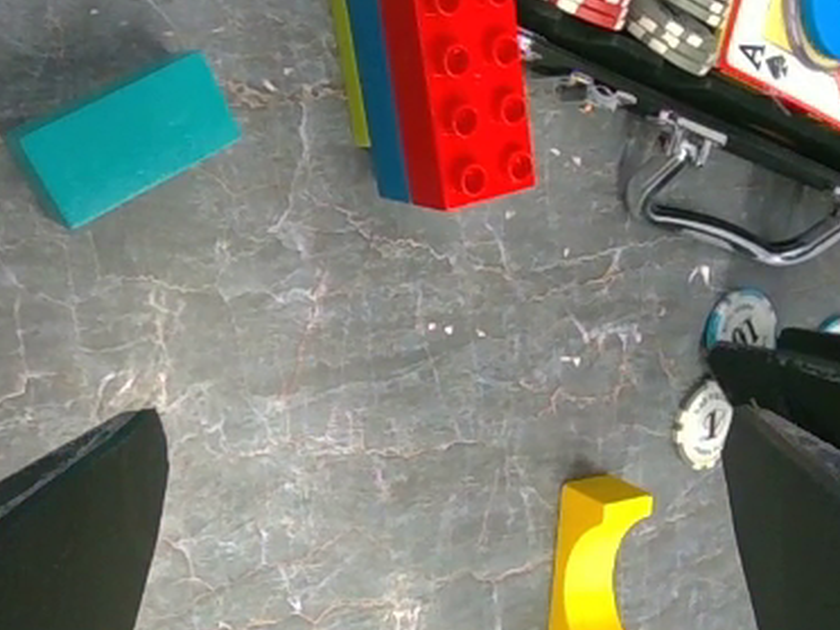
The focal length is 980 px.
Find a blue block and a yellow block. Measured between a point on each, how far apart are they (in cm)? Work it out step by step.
Blue block: at (105, 150), depth ≈ 23.9 cm
Yellow block: at (604, 504), depth ≈ 36.2 cm
Offset across the image ≈ 17.9 cm
Depth offset = 36.2 - 23.9 = 12.3 cm
Total distance = √(offset across the image² + depth offset²) = √(17.9² + 12.3²) = 21.7 cm
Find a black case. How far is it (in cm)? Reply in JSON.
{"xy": [710, 116], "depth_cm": 34.2}
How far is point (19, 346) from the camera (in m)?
0.260
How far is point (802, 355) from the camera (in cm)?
37.2
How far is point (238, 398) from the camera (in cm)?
29.8
